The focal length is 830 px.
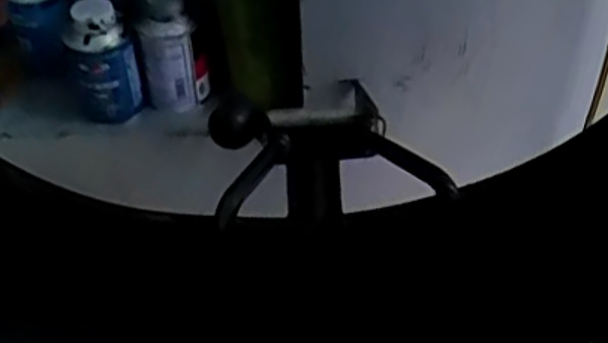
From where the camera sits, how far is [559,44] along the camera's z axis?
73.3 centimetres

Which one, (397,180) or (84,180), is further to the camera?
(84,180)

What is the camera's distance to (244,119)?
678 millimetres

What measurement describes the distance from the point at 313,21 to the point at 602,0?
9.28 inches

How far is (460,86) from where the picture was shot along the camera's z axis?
782 mm

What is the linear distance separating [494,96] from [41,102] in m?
0.459

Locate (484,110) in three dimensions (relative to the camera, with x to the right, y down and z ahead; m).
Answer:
(0.180, -0.061, 0.826)

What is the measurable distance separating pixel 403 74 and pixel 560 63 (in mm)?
146

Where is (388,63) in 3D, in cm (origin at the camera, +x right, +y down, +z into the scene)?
(7.5, -9.6, 74.1)

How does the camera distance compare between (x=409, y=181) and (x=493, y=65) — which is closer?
(x=409, y=181)

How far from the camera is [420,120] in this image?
0.789 meters

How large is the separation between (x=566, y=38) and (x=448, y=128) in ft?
0.506

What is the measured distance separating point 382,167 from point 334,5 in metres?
0.167

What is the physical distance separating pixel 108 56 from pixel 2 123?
0.455 feet

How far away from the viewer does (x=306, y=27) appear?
70.7 cm

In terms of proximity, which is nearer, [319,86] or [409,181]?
[409,181]

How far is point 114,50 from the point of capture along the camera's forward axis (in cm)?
74.8

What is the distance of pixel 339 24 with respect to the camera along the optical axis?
0.707m

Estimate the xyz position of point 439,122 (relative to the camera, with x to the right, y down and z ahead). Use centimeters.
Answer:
(12.8, -4.7, 78.7)

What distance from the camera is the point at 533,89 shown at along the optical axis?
0.795m

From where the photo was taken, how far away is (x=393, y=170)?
1.924 ft
